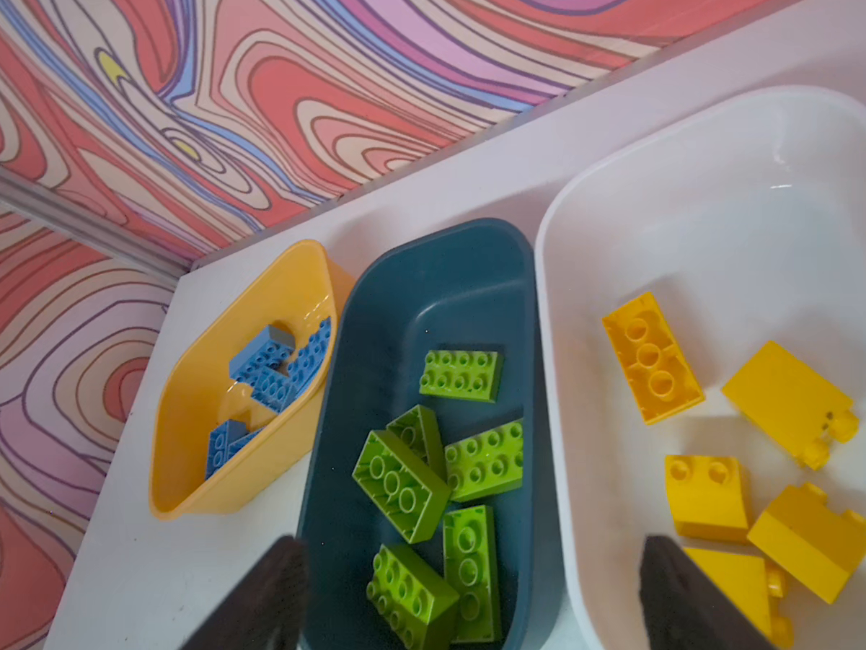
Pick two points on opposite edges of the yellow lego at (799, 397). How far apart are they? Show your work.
Real size ≈ 3.2 cm
Opposite edges: (768, 434), (819, 375)
Size in the image = √((819 - 768)² + (434 - 375)²) = 78 px
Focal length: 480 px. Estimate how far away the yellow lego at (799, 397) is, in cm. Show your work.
Depth = focal length · real size / size in the image = 480 · 3.2 / 78 = 19.7 cm
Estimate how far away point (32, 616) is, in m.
0.608
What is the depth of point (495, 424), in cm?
32.7
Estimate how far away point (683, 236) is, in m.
0.300
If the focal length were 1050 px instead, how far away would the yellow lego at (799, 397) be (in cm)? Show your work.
Depth = focal length · real size / size in the image = 1050 · 3.2 / 78 = 43.1 cm
